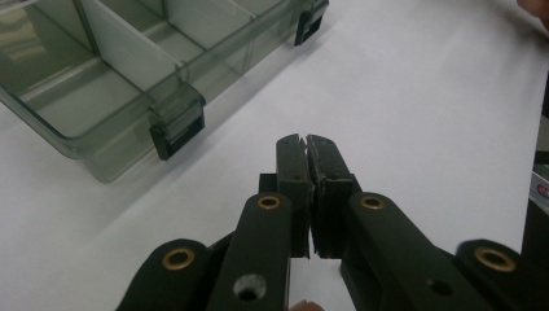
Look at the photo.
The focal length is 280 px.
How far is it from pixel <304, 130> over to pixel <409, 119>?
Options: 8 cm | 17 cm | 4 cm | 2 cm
8 cm
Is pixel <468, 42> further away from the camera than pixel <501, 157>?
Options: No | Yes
Yes
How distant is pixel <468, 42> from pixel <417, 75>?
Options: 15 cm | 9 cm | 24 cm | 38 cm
9 cm
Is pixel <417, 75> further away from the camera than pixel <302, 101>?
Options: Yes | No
Yes
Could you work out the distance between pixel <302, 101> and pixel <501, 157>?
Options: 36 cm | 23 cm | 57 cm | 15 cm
15 cm
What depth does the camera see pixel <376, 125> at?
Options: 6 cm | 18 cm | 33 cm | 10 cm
18 cm
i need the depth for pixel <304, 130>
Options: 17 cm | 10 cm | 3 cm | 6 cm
17 cm
